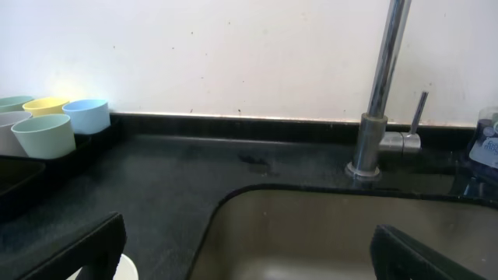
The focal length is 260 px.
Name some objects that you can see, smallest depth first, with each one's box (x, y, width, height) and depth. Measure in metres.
1. black tray: [0, 120, 121, 102]; 0.335 m
2. metal faucet: [345, 0, 83, 180]; 0.377 m
3. light gray cup: [11, 114, 64, 45]; 0.385 m
4. dish soap bottle: [468, 107, 30, 77]; 0.398 m
5. sink: [188, 187, 310, 93]; 0.417 m
6. blue cup: [62, 100, 48, 35]; 0.465 m
7. yellow cup: [23, 97, 46, 20]; 0.499 m

